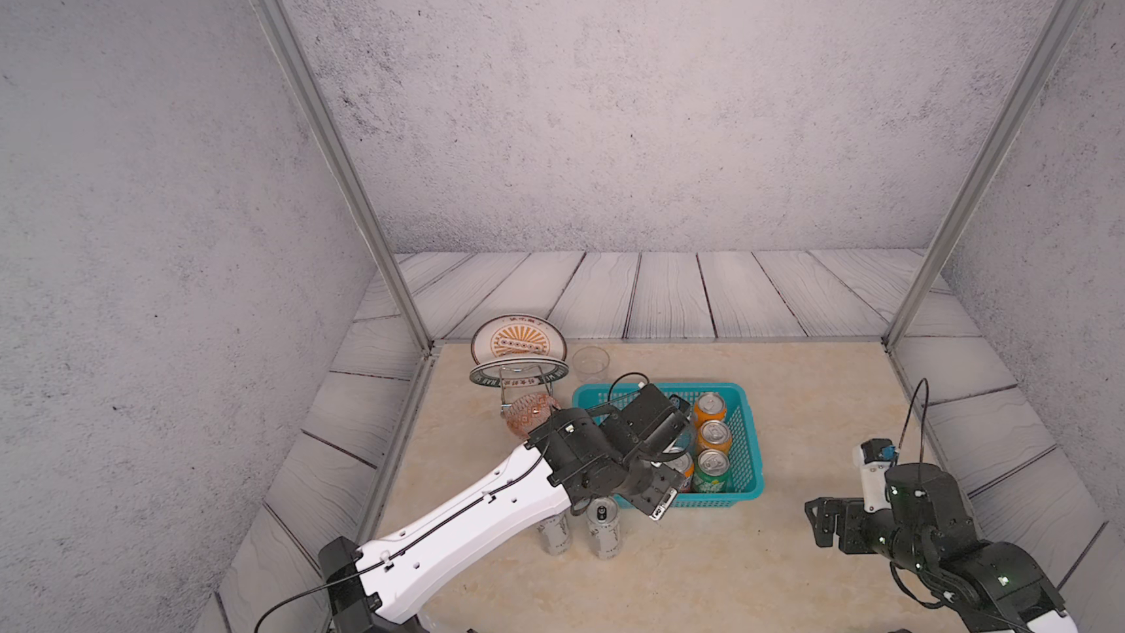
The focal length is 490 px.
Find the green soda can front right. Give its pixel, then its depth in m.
(713, 469), 0.875 m
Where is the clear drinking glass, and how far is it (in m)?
(591, 362), 1.135 m
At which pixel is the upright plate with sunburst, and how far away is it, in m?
(508, 335), 1.031 m
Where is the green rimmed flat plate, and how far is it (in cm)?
(517, 371), 99.7 cm
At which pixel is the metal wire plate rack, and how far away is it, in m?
(542, 382), 1.073 m
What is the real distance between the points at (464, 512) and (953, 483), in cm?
49.0
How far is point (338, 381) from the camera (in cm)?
91.0
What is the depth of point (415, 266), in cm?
110.5
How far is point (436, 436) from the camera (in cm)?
106.2
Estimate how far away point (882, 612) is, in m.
0.83
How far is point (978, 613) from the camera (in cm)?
46.9
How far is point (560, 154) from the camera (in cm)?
92.1
